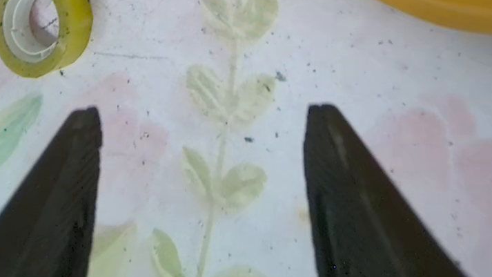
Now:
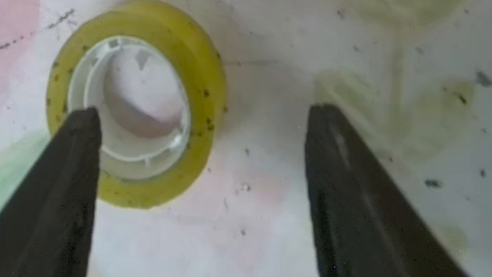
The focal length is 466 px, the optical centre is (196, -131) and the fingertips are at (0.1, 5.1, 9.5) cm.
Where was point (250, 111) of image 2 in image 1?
[151, 88]
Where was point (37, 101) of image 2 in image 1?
[33, 75]
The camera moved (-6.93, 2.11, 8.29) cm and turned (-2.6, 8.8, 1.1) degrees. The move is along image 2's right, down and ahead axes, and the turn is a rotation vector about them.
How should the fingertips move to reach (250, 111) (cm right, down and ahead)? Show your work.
In image 1: (151, 88)
Lens distortion: small
Without the rotation = (151, 88) rotated by (2.6, -8.8, -1.1) degrees = (83, 70)
Disparity in x = 83 - 250 = -167 px
Pixels from centre = 83 - 196 = -113 px
Depth = (focal length * move right - pixels from centre * move ahead) / disparity = (466 * (-6.93) - (-113) * 8.29) / (-167) = (-3229.38 - (-936.77)) / (-167) = -2292.61 / (-167) = 13.7 cm
Right of the camera: about 1.6 cm
Down from the camera: about 6.6 cm
Offset = (right, down, depth) - fingertips = (1.6, 6.6, 13.7) - (0.1, 5.1, 9.5) = (1.5, 1.5, 4.2) cm
Between the fingers? no
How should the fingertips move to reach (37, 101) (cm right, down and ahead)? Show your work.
In image 1: (33, 75)
Lens distortion: small
Without the rotation = (33, 75) rotated by (2.6, -8.8, -1.1) degrees = (-44, 67)
Disparity in x = -44 - 37 = -81 px
Pixels from centre = -44 - 196 = -240 px
Depth = (focal length * move right - pixels from centre * move ahead) / disparity = (466 * (-6.93) - (-240) * 8.29) / (-81) = (-3229.38 - (-1989.6)) / (-81) = -1239.78 / (-81) = 15.3 cm
Right of the camera: about -5.2 cm
Down from the camera: about 7.1 cm
Offset = (right, down, depth) - fingertips = (-5.2, 7.1, 15.3) - (0.1, 5.1, 9.5) = (-5.3, 2.0, 5.8) cm
Between the fingers? no
